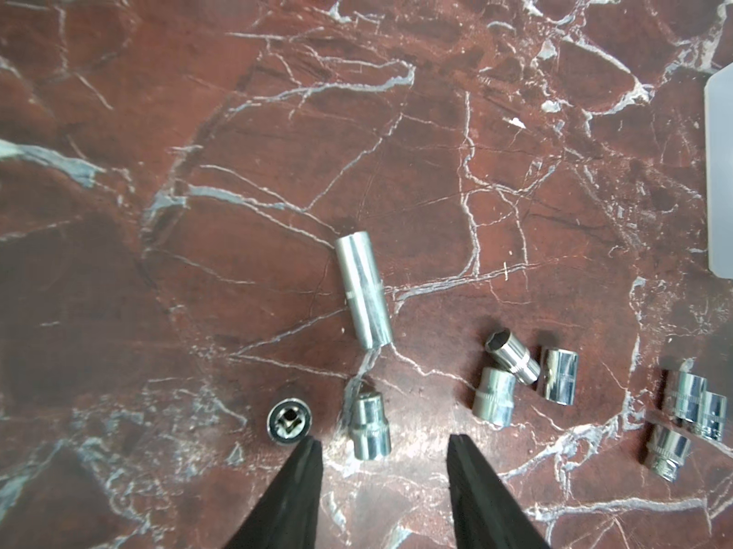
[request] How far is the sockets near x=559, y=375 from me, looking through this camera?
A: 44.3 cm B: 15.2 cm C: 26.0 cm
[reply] B
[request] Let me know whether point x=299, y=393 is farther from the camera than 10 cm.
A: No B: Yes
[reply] B
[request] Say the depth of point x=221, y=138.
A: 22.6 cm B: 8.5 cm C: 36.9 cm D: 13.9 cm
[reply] D
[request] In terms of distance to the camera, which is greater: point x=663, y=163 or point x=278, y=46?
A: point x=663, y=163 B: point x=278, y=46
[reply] A
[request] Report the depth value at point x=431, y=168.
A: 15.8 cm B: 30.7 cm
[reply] A
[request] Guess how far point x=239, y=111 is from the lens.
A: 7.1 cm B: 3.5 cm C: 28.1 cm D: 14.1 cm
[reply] D
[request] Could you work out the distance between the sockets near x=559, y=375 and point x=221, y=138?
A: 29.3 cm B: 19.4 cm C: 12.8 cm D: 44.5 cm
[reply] B
